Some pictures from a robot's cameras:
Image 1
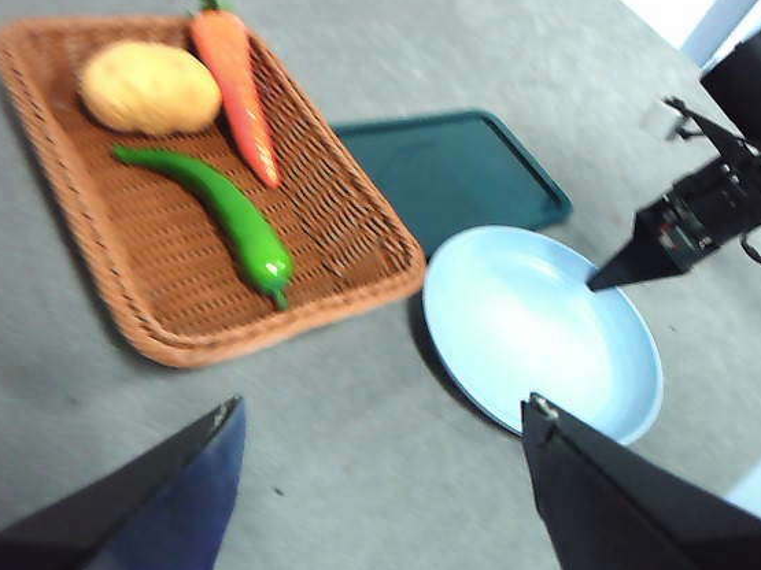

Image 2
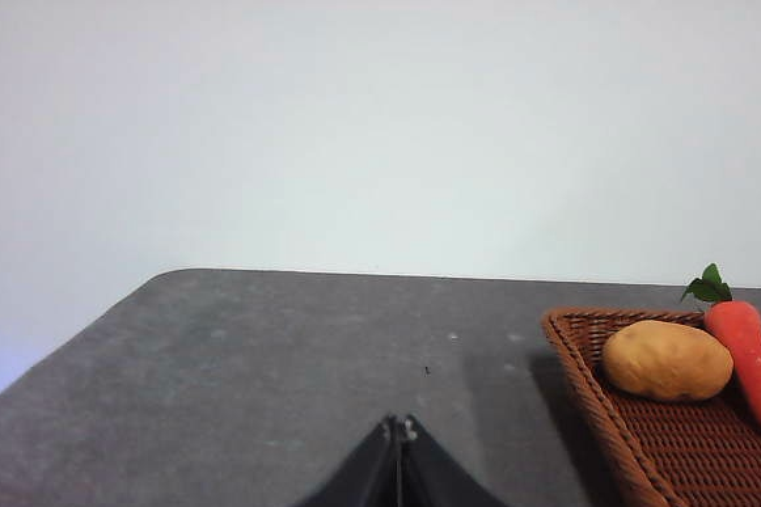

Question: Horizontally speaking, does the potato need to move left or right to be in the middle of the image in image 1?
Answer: right

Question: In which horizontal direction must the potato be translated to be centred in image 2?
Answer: left

